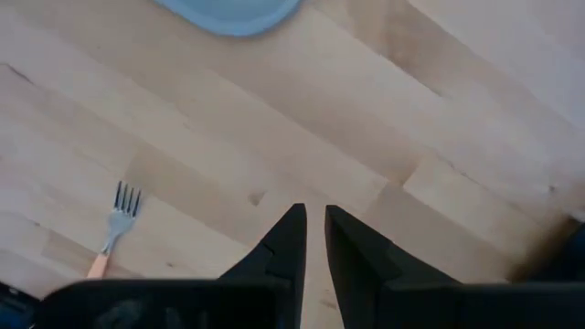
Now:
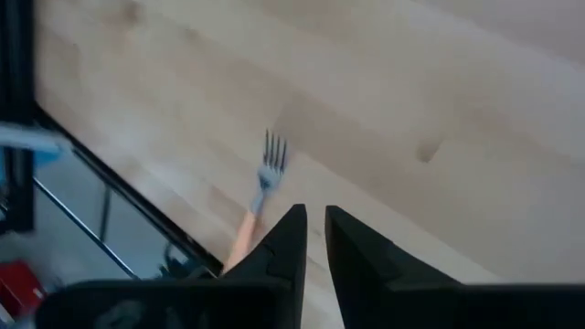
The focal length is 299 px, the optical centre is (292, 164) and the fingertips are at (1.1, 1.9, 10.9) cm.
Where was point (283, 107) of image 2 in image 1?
[135, 160]
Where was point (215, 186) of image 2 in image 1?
[54, 232]
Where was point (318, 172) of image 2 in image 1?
[171, 214]
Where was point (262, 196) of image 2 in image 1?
[114, 238]
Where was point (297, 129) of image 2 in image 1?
[147, 177]
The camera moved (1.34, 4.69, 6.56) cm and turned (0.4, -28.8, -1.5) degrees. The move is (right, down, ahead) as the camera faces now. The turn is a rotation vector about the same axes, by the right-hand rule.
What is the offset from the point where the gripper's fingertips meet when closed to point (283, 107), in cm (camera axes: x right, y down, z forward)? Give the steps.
In image 1: (135, 160)
Lens distortion: small
Corrected for the turn = (135, 160) rotated by (-0.4, 28.8, 1.5) degrees = (298, 161)
Parallax in y = 161 − 107 = 54 px
Pixels from centre = 161 − 164 = -3 px
Depth = (focal length × move down − pixels from centre × move ahead) ÷ parallax = (299 × 4.69 − (-3) × 6.56) ÷ 54 = (1402.31 − (-19.68)) ÷ 54 = 1421.99 ÷ 54 = 26.3 cm
Right of the camera = (x − centre x) × depth ÷ focal length = (283 − 292) × 26.3 ÷ 299 = -0.8 cm
Down from the camera = (y − centre y) × depth ÷ focal length = (107 − 164) × 26.3 ÷ 299 = -5.0 cm
Offset = (right, down, depth) − fingertips = (-0.8, -5.0, 26.3) − (1.1, 1.9, 10.9) = (-1.9, -6.9, 15.4) cm
Is that point where the fingertips would close? no
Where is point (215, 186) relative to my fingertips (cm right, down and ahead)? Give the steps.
In image 1: (54, 232)
Lens distortion: small
Corrected for the turn = (54, 232) rotated by (-0.4, 28.8, 1.5) degrees = (239, 217)
Parallax in y = 217 − 186 = 31 px
Pixels from centre = 217 − 164 = 53 px
Depth = (focal length × move down − pixels from centre × move ahead) ÷ parallax = (299 × 4.69 − 53 × 6.56) ÷ 31 = (1402.31 − 347.68) ÷ 31 = 1054.63 ÷ 31 = 34.0 cm
Right of the camera = (x − centre x) × depth ÷ focal length = (215 − 292) × 34.0 ÷ 299 = -8.8 cm
Down from the camera = (y − centre y) × depth ÷ focal length = (186 − 164) × 34.0 ÷ 299 = 2.5 cm
Offset = (right, down, depth) − fingertips = (-8.8, 2.5, 34.0) − (1.1, 1.9, 10.9) = (-9.9, 0.6, 23.1) cm
Is that point where the fingertips would close? no
